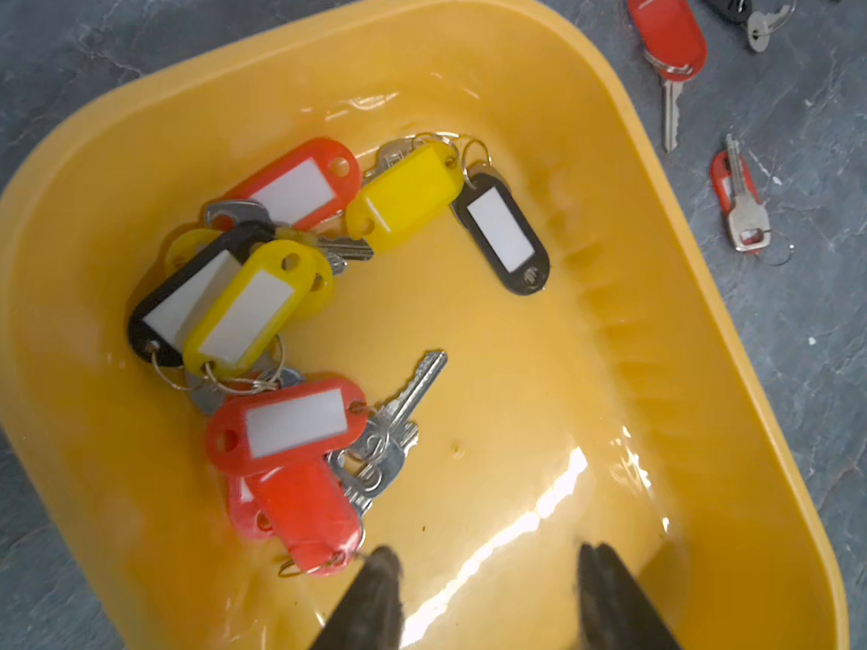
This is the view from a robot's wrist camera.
Q1. If this photo were cut into a left photo and a right photo, which one, right or left, would the yellow box seen at column 597, row 420 mostly fit into?
A1. right

Q2. If someone pokes the left side of the red key tag seen at column 305, row 188 from the camera's perspective, does it slide closer or farther with respect to the black-tagged key seen at column 486, row 207?
A2. closer

Q3. To move the black-tagged key seen at column 486, row 207 onto the spot of the red key tag seen at column 305, row 188 by the shortest path, which way does it go in the image, right or left?
A3. left

Q4. Pushing the yellow box seen at column 597, row 420 rightward: does that bring it nearer the image centre?
A4. no

